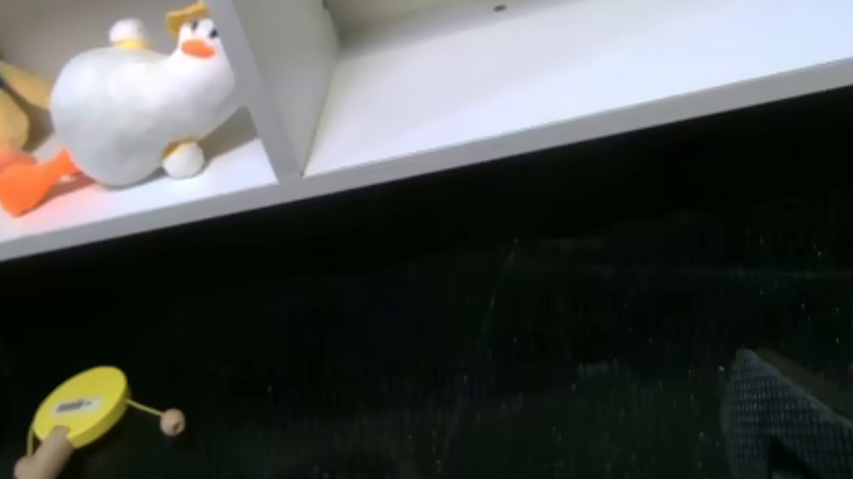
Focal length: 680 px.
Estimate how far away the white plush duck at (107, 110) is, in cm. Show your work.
Physical size: about 7.4 cm
Edges: (92, 49), (126, 183)
Apparent size = sqrt((126 - 92)^2 + (183 - 49)^2) = 138 px
Distance from the camera = focal length * physical size / apparent size = 680 * 7.4 / 138 = 36.5 cm
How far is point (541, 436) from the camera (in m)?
0.266
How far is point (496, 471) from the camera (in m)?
0.260
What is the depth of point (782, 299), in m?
0.286
